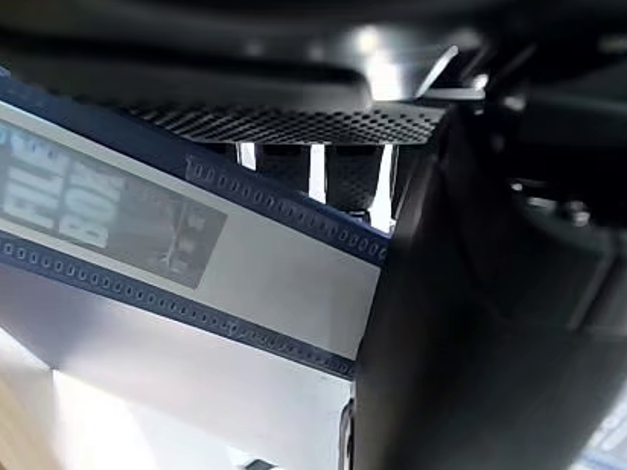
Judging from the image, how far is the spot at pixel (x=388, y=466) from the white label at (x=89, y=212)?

approx. 2.7 inches

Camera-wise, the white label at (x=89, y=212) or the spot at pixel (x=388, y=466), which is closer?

the spot at pixel (x=388, y=466)

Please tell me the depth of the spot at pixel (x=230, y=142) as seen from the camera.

approx. 3.3 inches

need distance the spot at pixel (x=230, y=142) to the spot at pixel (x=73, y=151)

approx. 1.0 inches

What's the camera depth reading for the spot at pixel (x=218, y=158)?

approx. 3.0 inches

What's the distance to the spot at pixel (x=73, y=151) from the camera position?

approx. 3.2 inches

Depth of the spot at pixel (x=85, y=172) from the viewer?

approx. 3.3 inches

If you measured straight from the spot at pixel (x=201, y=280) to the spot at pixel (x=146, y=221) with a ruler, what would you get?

approx. 0.6 inches

